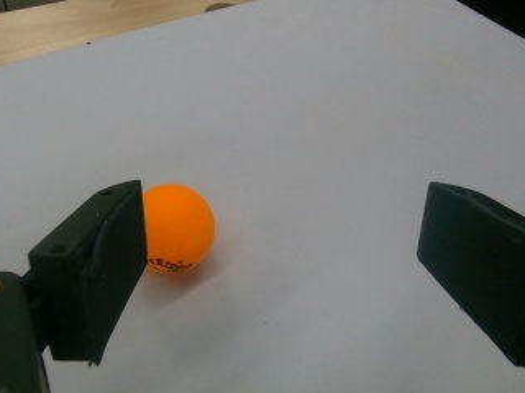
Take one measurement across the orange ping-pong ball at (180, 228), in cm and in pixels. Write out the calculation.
Real size ~ 3.8 cm
Opposite edges: (176, 184), (184, 269)
Apparent size = sqrt((184 - 176)**2 + (269 - 184)**2) = 85 px
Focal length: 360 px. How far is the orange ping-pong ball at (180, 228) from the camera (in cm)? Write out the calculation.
Depth = focal length * real size / apparent size = 360 * 3.8 / 85 = 16.1 cm
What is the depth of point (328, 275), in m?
0.184
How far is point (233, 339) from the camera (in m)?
0.159
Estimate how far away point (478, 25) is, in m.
0.375
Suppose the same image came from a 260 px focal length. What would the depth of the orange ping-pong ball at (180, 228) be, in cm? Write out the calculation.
Depth = focal length * real size / apparent size = 260 * 3.8 / 85 = 11.6 cm
